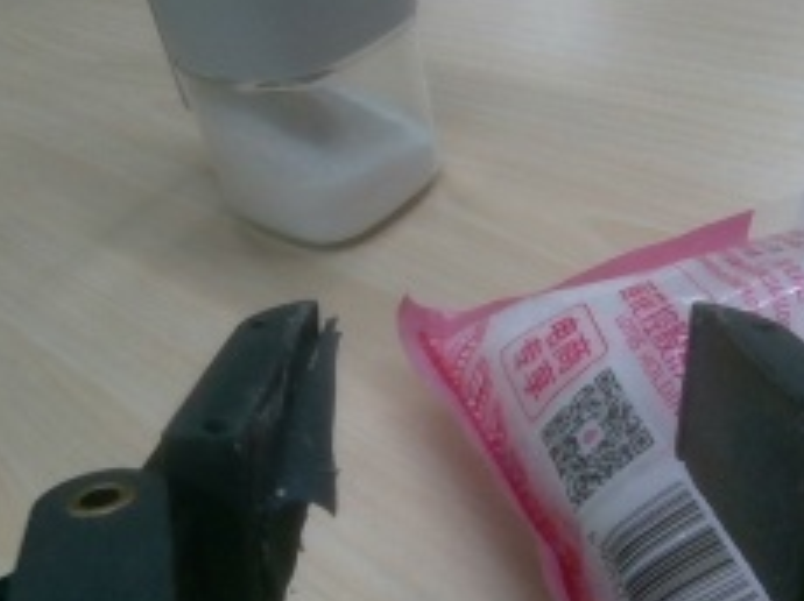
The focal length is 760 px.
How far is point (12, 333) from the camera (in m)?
0.268
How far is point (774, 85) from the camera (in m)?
0.320
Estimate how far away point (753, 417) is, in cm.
8.2
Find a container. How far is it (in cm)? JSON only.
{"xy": [288, 50], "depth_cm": 22.9}
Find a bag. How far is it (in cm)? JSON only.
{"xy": [637, 424], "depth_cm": 14.1}
